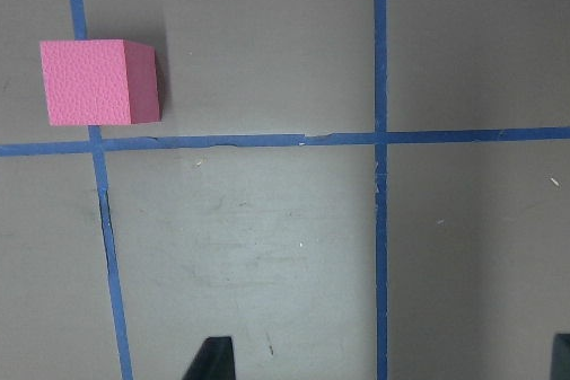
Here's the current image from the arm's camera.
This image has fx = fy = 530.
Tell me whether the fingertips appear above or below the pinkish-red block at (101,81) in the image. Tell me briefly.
The fingertips appear below the pinkish-red block at (101,81) in the image.
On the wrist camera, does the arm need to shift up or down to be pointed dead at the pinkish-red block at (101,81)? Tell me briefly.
The answer is up.
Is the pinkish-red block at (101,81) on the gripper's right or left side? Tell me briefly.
My answer: left.
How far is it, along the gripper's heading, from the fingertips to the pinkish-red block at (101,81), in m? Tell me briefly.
Looks like 0.233 m.
